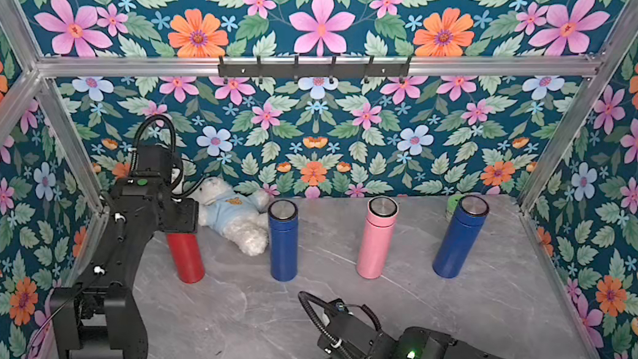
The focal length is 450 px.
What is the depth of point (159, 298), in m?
1.034
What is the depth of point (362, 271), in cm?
106.9
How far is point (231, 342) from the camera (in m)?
0.960
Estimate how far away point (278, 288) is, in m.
1.049
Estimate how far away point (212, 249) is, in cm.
112.8
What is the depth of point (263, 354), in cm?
94.9
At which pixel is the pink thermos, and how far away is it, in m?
(376, 237), 0.965 m
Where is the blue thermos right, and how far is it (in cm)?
(461, 235), 96.7 cm
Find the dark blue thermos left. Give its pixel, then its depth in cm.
(283, 225), 91.8 cm
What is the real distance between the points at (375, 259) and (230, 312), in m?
0.351
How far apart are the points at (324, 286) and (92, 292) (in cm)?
60.5
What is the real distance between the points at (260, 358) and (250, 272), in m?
0.225
